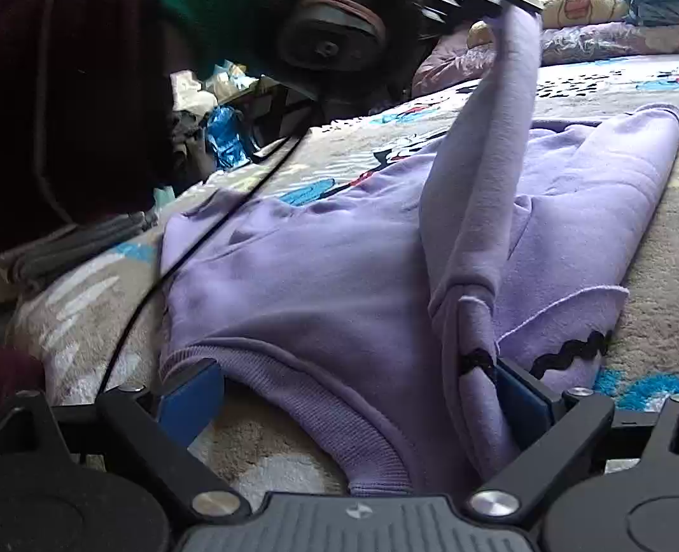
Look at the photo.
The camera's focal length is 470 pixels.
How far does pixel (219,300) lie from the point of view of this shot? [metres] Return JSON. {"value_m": 0.270}
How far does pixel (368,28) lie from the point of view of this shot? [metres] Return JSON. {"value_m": 0.180}
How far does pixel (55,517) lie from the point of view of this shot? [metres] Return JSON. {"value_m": 0.050}
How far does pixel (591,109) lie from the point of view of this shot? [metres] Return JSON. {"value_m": 0.496}
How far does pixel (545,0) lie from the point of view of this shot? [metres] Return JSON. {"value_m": 1.222}
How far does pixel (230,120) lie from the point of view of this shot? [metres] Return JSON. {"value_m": 1.574}
